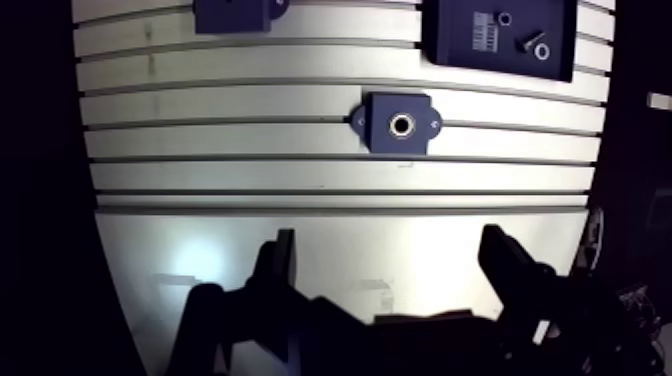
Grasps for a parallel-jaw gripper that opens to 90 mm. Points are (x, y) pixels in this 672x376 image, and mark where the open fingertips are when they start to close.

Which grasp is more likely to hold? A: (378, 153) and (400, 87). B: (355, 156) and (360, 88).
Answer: A

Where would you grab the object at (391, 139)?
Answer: [[395, 155], [400, 87]]

